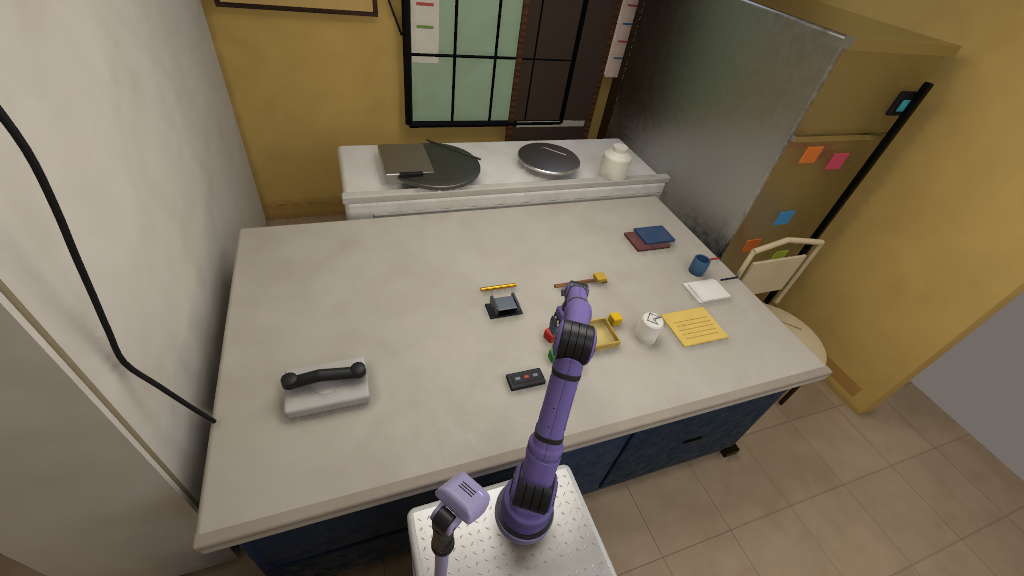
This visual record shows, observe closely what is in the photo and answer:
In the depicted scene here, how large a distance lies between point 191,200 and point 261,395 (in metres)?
1.069

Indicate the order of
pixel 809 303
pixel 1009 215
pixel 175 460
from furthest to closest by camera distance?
pixel 809 303 → pixel 1009 215 → pixel 175 460

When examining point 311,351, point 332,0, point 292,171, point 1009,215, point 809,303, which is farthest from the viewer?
point 292,171

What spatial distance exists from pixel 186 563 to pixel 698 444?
8.284 ft

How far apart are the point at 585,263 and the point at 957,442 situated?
2988 millimetres

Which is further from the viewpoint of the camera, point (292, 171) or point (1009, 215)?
point (292, 171)

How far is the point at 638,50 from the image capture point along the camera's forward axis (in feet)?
11.116

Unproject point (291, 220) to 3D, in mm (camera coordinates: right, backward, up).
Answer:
(-1941, -3875, 594)

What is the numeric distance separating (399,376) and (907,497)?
3.166m

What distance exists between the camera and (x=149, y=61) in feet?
5.955

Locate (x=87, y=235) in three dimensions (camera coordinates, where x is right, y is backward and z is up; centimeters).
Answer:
(-117.8, -122.2, 14.6)

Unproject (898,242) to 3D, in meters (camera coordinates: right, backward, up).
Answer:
(2.408, -2.743, 0.283)

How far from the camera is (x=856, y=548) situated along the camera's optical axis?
243.9 cm

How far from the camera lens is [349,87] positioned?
336.0 cm

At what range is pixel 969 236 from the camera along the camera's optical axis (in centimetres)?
242.3

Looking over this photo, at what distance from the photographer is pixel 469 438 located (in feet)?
5.449

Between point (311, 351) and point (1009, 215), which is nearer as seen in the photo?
point (311, 351)

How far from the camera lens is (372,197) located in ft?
8.280

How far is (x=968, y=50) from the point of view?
7.636ft

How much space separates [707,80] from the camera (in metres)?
2.806

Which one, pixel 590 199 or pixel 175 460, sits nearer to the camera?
pixel 175 460

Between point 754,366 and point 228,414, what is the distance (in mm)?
2263

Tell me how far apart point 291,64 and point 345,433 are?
2.785m
